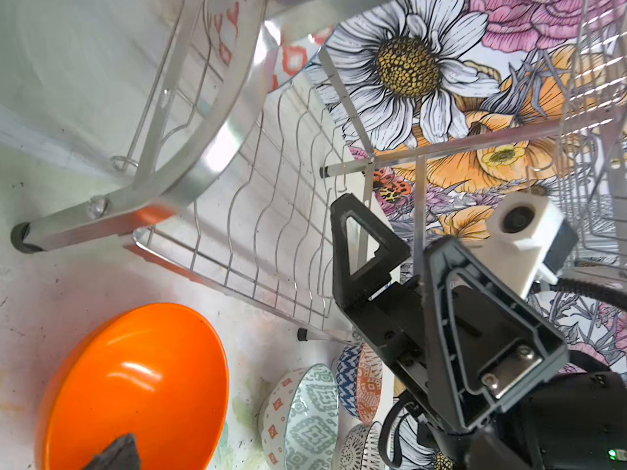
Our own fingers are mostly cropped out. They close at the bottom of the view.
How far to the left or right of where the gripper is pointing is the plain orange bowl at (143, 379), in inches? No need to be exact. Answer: 4 inches to the left
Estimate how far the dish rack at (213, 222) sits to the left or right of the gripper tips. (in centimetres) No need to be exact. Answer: 8 centimetres to the left
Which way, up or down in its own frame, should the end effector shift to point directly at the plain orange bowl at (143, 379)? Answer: down
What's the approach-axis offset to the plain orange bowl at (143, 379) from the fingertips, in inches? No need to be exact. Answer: 4 inches
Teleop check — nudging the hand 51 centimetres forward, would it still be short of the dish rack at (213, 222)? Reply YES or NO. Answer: NO
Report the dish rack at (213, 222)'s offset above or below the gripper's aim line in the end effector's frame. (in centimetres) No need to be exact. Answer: 2 centimetres down
